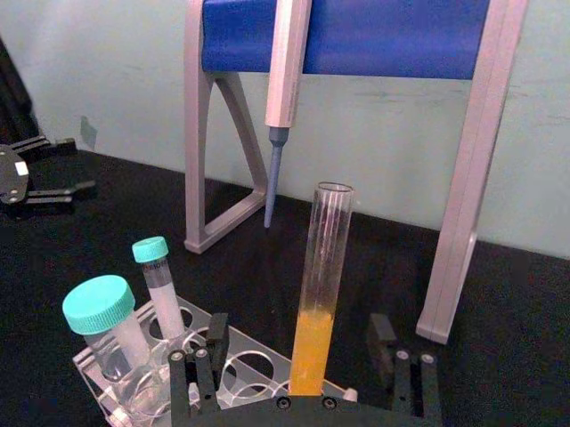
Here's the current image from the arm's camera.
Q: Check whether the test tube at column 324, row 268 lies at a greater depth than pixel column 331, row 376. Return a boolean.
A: false
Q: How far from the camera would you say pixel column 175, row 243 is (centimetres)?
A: 45.4 centimetres
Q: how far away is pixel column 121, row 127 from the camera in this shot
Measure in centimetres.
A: 70.3 centimetres
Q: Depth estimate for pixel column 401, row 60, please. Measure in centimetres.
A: 25.9 centimetres
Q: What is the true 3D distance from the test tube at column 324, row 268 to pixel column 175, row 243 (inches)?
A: 13.2 inches
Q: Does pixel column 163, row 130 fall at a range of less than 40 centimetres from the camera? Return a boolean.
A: false
